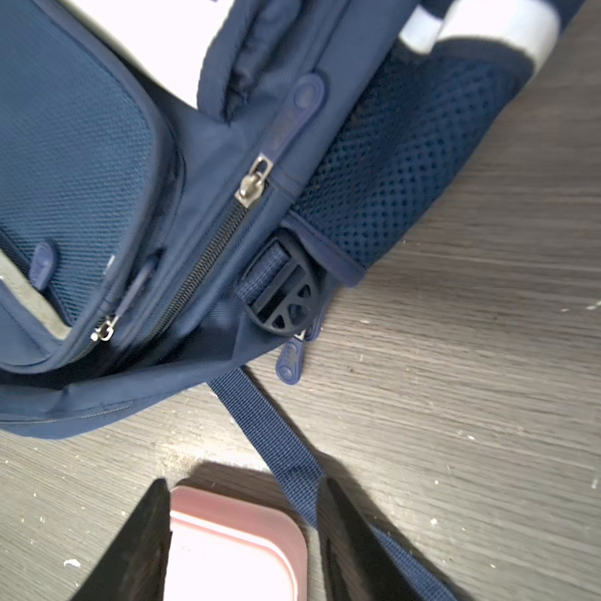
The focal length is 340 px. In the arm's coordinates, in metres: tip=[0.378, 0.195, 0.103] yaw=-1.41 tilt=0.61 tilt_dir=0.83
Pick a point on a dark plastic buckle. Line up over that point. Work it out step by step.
Dark plastic buckle: pixel (285, 307)
Where the gripper would land: (323, 407)
Offset right in the picture ≈ -0.004 m
Offset up in the picture ≈ 0.048 m
Picture right, in the arm's axes = (cos(yaw), sin(yaw)) = (cos(-1.41), sin(-1.41)) = (0.160, -0.987)
Picture up, in the arm's axes = (-sin(yaw), cos(yaw)) = (0.987, 0.160)
Move = offset right × picture right + offset up × picture up = -0.004 × (0.160, -0.987) + 0.048 × (0.987, 0.160) = (0.047, 0.012) m
Target = tip + move = (0.378, 0.195) + (0.047, 0.012) = (0.425, 0.207) m
Distance to move = √(0.047² + 0.012²) = 0.049 m
Lined up before moving (within 0.02 m)? 0.049 ≥ 0.02, so no
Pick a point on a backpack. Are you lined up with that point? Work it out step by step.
Backpack: pixel (83, 238)
Where the gripper would land: (323, 407)
Offset right in the picture ≈ -0.087 m
Offset up in the picture ≈ 0.075 m
Picture right, in the arm's axes = (cos(yaw), sin(yaw)) = (cos(-1.41), sin(-1.41)) = (0.160, -0.987)
Picture up, in the arm's axes = (-sin(yaw), cos(yaw)) = (0.987, 0.160)
Move = offset right × picture right + offset up × picture up = -0.087 × (0.160, -0.987) + 0.075 × (0.987, 0.160) = (0.060, 0.098) m
Target = tip + move = (0.378, 0.195) + (0.060, 0.098) = (0.438, 0.293) m
Distance to move = √(0.060² + 0.098²) = 0.115 m
Lined up (within 0.02 m)? 0.115 ≥ 0.02, so no
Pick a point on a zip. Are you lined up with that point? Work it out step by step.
Zip: pixel (305, 99)
Where the gripper would land: (323, 407)
Offset right in the picture ≈ 0.007 m (as if seen from straight overhead; perspective puts the point's pixel left of the landing spot)
Offset up in the picture ≈ 0.112 m
Picture right, in the arm's axes = (cos(yaw), sin(yaw)) = (cos(-1.41), sin(-1.41)) = (0.160, -0.987)
Picture up, in the arm's axes = (-sin(yaw), cos(yaw)) = (0.987, 0.160)
Move = offset right × picture right + offset up × picture up = 0.007 × (0.160, -0.987) + 0.112 × (0.987, 0.160) = (0.112, 0.011) m
Target = tip + move = (0.378, 0.195) + (0.112, 0.011) = (0.490, 0.206) m
Distance to move = √(0.112² + 0.011²) = 0.113 m
Lined up (within 0.02 m)? 0.113 ≥ 0.02, so no
